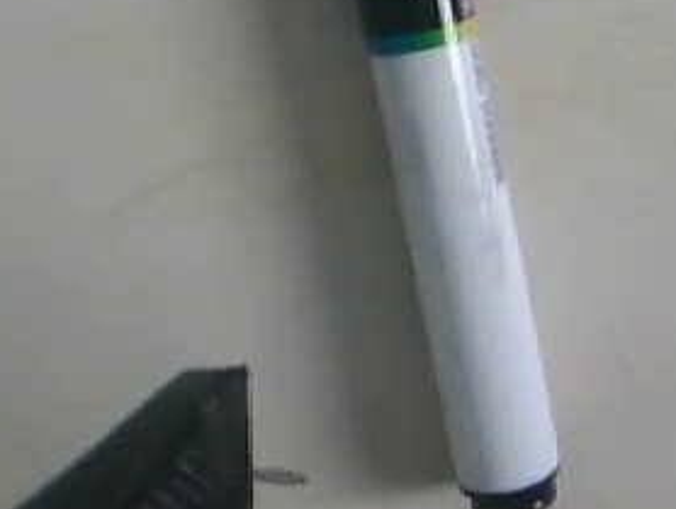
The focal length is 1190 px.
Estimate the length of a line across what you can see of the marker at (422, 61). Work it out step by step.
Physical size ≈ 1.4 cm
Edge pixels: (375, 72), (477, 50)
Apparent size = √((477 − 375)² + (72 − 50)²) = 104 px
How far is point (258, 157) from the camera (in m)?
0.17
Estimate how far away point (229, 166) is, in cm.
16.7
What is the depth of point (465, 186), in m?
0.16
